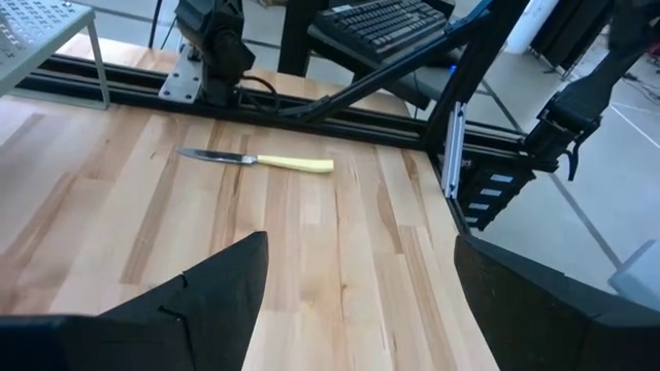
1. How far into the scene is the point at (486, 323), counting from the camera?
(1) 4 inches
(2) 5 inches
1
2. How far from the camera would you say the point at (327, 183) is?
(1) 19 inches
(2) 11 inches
1
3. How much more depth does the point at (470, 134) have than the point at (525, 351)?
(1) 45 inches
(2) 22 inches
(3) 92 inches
2
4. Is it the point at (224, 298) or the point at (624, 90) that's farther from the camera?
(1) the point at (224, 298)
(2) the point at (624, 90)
2
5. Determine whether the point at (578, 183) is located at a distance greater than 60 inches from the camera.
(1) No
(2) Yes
2
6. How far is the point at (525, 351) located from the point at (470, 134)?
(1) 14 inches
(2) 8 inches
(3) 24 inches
3
